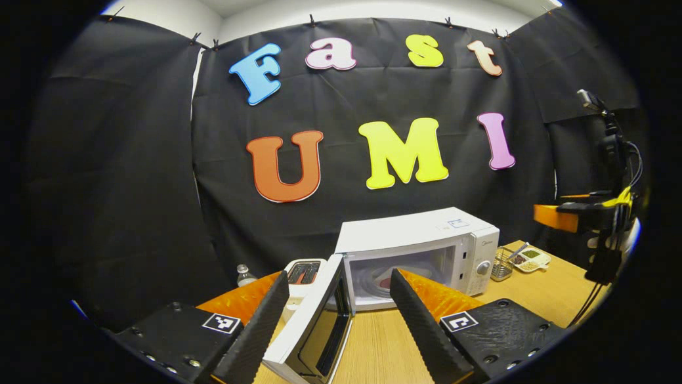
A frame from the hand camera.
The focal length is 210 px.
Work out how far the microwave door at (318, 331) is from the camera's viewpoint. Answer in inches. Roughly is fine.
About 10 in from the camera.

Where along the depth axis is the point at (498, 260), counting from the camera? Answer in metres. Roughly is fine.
It's 0.50 m away.

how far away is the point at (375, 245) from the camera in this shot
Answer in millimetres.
The depth is 440 mm.

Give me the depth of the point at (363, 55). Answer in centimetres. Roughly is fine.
Its depth is about 73 cm.

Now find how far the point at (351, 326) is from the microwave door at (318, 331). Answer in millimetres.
My estimate is 237 mm.

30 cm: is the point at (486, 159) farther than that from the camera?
Yes

